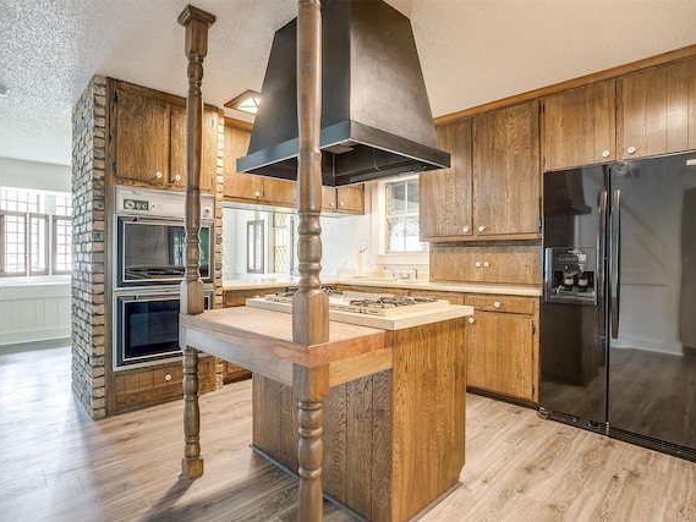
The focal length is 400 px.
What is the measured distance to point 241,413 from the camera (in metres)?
2.92

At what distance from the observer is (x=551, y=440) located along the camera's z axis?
2581mm

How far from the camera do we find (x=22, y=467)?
2.14m

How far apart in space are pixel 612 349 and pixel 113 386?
3.49 m

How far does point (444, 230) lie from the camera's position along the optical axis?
12.5 feet

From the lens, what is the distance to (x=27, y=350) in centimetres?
481

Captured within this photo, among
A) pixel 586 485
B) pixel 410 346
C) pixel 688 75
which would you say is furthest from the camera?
pixel 688 75

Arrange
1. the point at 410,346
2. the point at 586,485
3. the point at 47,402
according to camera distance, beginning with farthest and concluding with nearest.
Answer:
the point at 47,402
the point at 586,485
the point at 410,346

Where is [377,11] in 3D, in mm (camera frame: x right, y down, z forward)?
(147, -1261, 2006)

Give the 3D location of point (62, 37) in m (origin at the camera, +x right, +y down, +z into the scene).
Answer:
(-1.69, -1.32, 2.30)

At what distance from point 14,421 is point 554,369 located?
3872 millimetres

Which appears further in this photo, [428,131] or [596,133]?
[596,133]

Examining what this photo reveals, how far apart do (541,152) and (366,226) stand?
2.16 m

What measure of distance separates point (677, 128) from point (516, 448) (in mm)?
2302

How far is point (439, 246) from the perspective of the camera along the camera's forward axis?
161 inches

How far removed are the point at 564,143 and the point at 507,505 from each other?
2.57 metres

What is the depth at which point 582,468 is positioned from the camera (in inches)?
87.8

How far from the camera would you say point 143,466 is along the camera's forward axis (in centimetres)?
218

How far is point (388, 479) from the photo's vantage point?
5.42 feet

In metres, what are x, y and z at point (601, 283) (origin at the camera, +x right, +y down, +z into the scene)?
(1.68, 0.15, 2.67)

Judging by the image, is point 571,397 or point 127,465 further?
point 571,397

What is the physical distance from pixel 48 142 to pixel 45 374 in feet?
8.39
